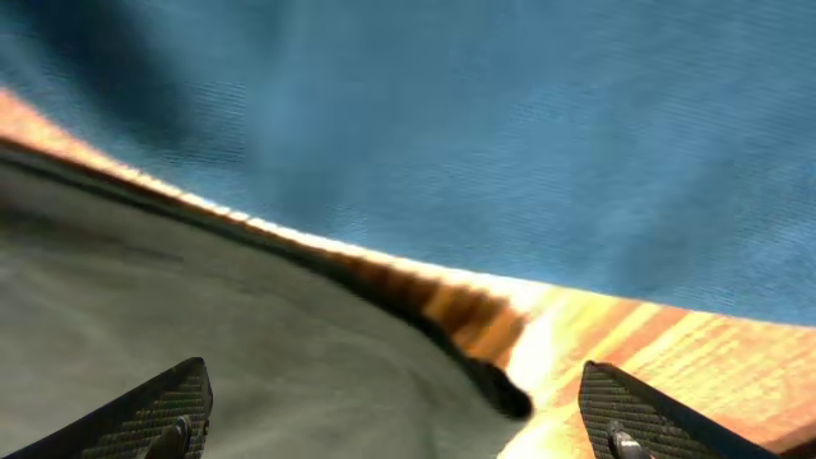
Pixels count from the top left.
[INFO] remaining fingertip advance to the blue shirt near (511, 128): 0.7 inches
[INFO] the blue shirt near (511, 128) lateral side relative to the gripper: Right
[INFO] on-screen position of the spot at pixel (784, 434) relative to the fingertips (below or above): Below
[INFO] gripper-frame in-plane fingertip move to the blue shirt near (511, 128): 0.9 inches right; 2.1 inches up
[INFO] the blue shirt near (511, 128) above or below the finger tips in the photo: Above
